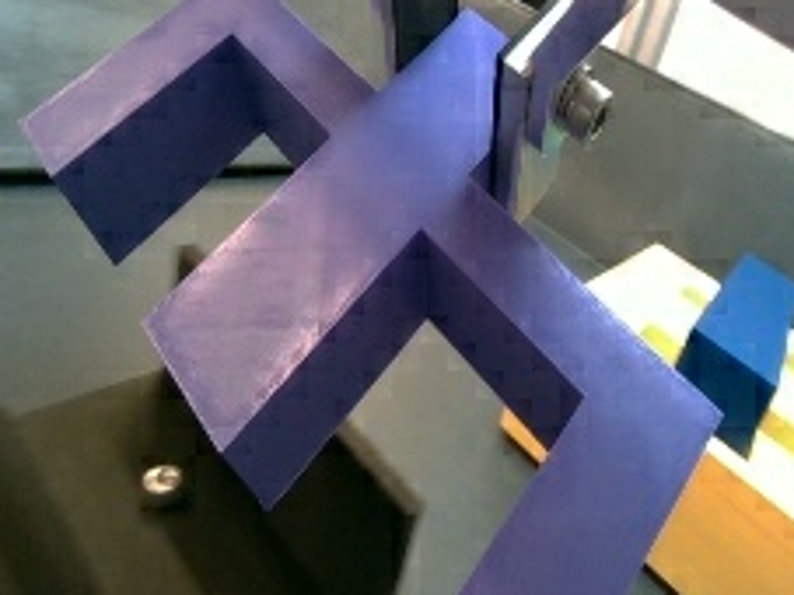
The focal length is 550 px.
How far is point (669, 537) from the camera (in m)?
0.233
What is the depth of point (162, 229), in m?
0.308
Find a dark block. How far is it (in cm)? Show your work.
Location: (736, 355)
Endpoints: (695, 331), (778, 368)
Size in the image = sqrt((778 - 695)^2 + (368 - 331)^2) = 91 px
Physical size ≈ 3.8 cm
Depth = focal length * physical size / size in the image = 550 * 3.8 / 91 = 23.0 cm
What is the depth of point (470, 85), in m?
0.138
